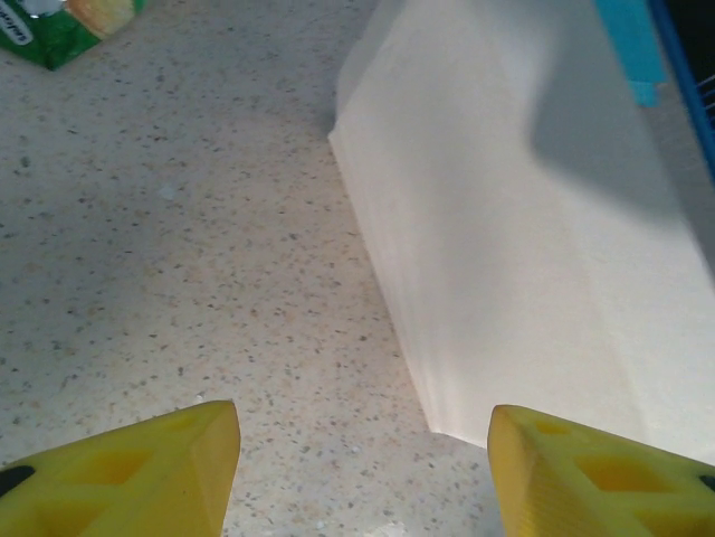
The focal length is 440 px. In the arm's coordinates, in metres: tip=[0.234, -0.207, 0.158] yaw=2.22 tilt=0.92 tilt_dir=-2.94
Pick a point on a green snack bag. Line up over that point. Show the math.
Green snack bag: at (48, 33)
Going straight down, the gripper lands at: (220, 420)
Gap right in the image ≈ -0.107 m
Gap up in the image ≈ 0.184 m
Image right, in the arm's axes = (cos(yaw), sin(yaw)) = (cos(2.22), sin(2.22)) = (-0.605, 0.797)
Image up, in the arm's axes = (-sin(yaw), cos(yaw)) = (-0.797, -0.605)
Move = gap right × image right + gap up × image up = -0.107 × (-0.605, 0.797) + 0.184 × (-0.797, -0.605) = (-0.082, -0.197) m
New position = tip + move = (0.234, -0.207) + (-0.082, -0.197) = (0.152, -0.404) m
Length of the move = √((-0.082)² + (-0.197)²) = 0.213 m
Lined up before the move (within 0.02 m)? 0.213 ≥ 0.02, so no
